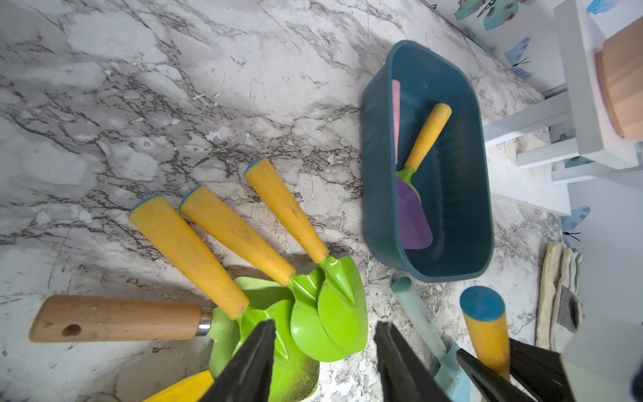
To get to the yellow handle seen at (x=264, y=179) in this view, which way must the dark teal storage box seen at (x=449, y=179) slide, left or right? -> left
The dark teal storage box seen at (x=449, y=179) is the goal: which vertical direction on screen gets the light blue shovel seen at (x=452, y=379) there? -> up
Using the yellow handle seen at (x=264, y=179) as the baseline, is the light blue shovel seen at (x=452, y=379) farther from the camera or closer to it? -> farther
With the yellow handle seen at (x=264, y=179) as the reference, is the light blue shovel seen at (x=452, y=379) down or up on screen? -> down
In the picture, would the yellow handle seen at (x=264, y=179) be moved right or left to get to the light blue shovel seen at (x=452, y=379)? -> right
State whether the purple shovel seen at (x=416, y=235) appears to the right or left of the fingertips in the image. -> right
